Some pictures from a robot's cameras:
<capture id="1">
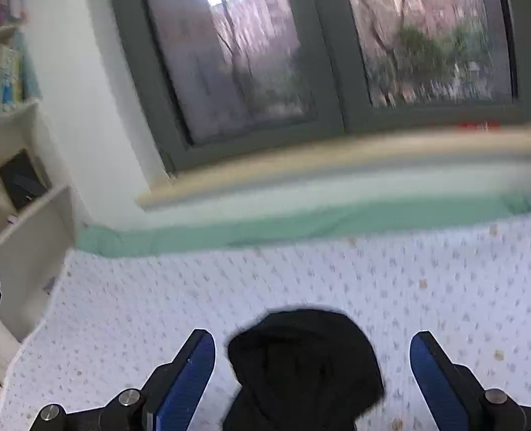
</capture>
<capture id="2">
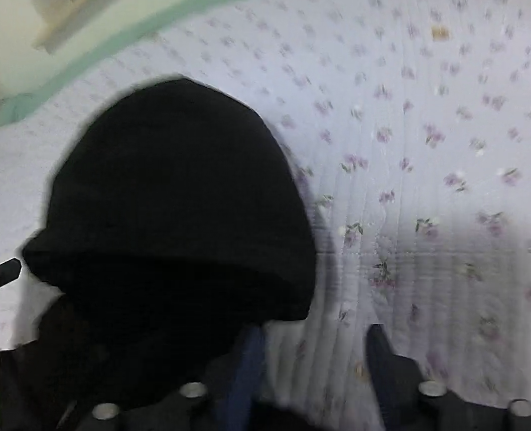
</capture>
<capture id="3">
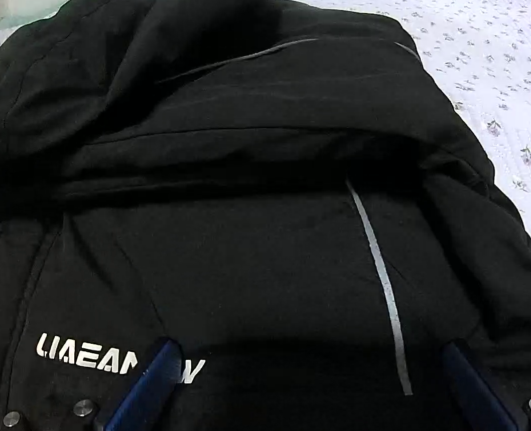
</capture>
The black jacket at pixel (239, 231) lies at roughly 12.6 cm from the camera.
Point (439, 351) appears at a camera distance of 8.8 cm.
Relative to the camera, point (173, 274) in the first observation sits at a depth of 85.9 cm.
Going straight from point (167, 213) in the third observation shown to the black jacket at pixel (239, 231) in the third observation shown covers 3.4 cm.
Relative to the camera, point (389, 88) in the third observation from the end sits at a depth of 67.6 cm.
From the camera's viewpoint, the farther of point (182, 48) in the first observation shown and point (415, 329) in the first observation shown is point (182, 48) in the first observation shown.
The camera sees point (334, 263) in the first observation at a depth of 70.2 cm.
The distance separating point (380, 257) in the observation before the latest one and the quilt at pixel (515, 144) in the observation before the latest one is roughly 12.4 cm.
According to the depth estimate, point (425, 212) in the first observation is 68.2 cm from the camera.
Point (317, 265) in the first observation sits 71.5 cm from the camera.
